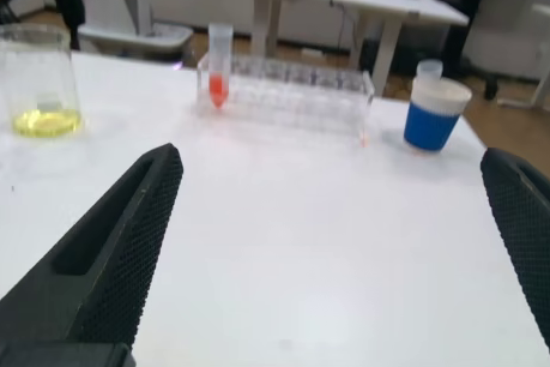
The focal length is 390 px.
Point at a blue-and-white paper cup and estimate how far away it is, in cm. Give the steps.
Pixel: (442, 97)
Opposite edges: (431, 150), (444, 79)
Size in the image = sqrt((444 - 431)^2 + (150 - 79)^2) = 72 px
True size ≈ 9.9 cm
Depth = focal length * true size / size in the image = 390 * 9.9 / 72 = 53.6 cm
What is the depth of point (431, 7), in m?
1.782
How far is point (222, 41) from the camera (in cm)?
49.8
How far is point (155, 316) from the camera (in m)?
0.285
